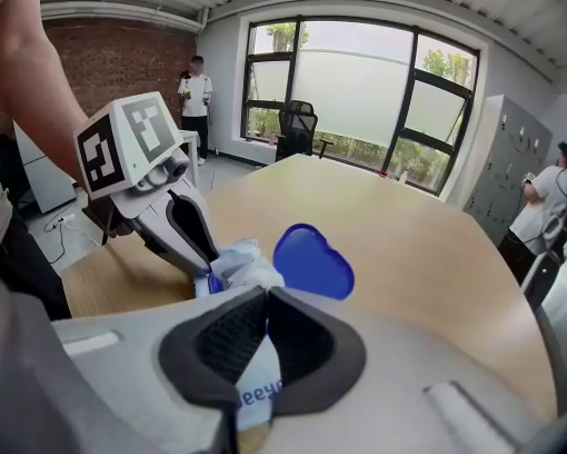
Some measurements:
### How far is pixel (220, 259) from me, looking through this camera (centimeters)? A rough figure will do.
The depth of pixel (220, 259) is 20 centimeters.

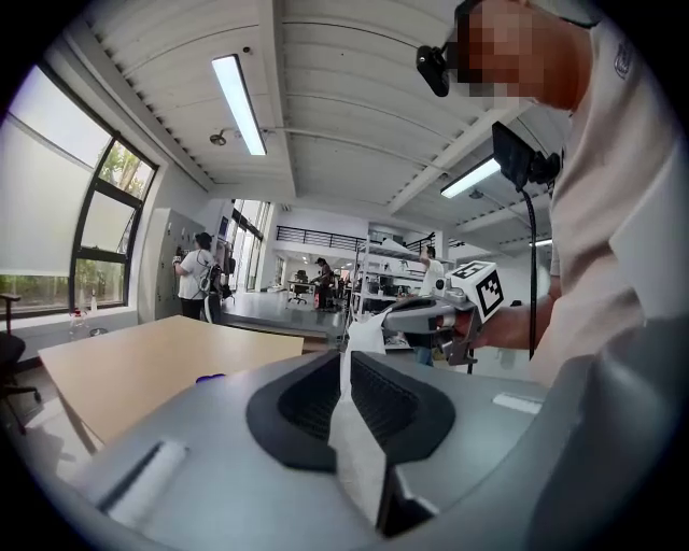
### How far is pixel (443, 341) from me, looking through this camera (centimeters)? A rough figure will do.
The depth of pixel (443, 341) is 21 centimeters.

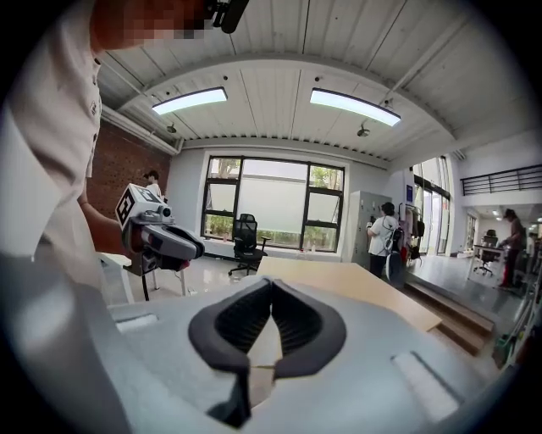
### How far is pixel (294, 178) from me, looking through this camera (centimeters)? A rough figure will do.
The depth of pixel (294, 178) is 319 centimeters.

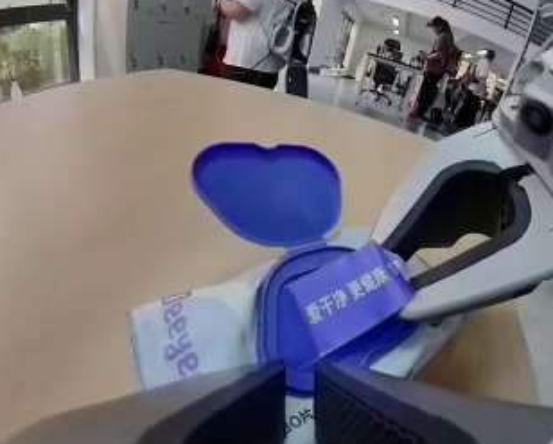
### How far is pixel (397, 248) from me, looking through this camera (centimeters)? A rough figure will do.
The depth of pixel (397, 248) is 15 centimeters.

